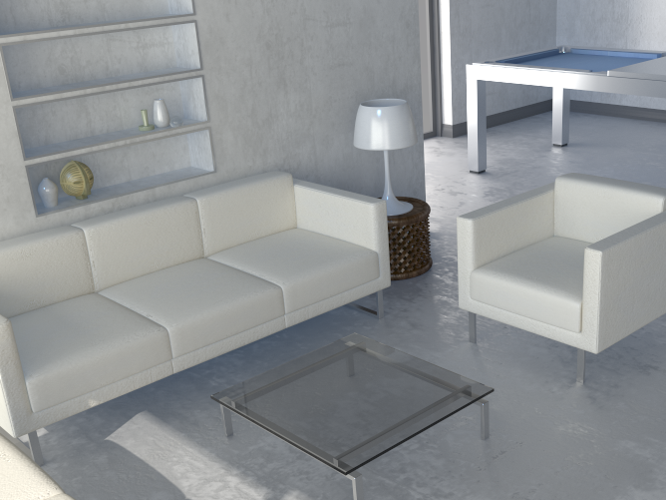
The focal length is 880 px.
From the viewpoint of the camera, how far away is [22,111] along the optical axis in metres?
4.07

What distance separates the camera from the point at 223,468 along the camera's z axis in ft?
10.5

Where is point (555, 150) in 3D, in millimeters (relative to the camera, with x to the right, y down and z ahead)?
(1866, -835, 7354)

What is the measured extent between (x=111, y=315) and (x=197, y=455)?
727 millimetres

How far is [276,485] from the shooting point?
10.1ft

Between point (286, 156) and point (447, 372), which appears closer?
point (447, 372)

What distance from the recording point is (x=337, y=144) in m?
5.02

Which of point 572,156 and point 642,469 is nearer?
point 642,469

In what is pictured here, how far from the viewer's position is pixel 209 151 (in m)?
4.51

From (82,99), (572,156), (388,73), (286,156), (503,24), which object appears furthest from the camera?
(503,24)

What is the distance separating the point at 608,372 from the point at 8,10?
298cm

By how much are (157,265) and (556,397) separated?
1.90 m

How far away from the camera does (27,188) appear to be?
393cm

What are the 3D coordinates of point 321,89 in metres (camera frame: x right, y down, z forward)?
(-0.06, -0.87, 4.86)

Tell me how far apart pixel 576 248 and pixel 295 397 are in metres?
1.55

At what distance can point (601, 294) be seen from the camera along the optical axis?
3.38 meters

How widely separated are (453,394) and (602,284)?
75 centimetres

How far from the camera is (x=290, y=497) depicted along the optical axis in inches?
118

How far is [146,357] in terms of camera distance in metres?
3.48

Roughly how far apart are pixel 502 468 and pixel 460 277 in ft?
3.63

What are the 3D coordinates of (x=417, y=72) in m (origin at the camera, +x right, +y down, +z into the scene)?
(0.50, -1.05, 5.31)

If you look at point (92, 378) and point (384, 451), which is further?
point (92, 378)

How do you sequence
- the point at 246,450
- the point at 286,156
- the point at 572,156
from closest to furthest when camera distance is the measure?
the point at 246,450 < the point at 286,156 < the point at 572,156
